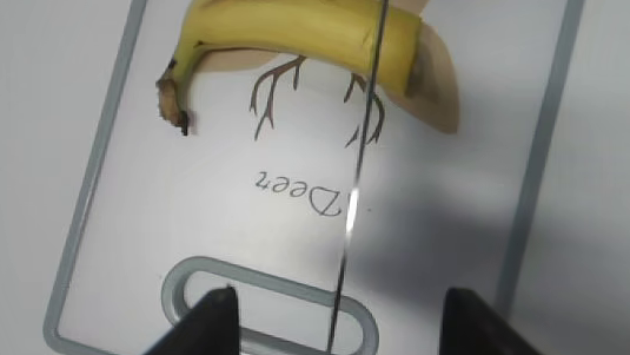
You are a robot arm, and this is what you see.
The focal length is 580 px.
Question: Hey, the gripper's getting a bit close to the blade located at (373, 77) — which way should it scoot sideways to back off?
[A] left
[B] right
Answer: [A] left

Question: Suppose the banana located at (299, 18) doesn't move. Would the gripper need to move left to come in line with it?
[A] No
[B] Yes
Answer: [B] Yes

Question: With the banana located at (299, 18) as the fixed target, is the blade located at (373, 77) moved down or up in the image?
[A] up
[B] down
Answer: [A] up

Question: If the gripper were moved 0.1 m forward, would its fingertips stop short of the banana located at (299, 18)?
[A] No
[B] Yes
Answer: [B] Yes

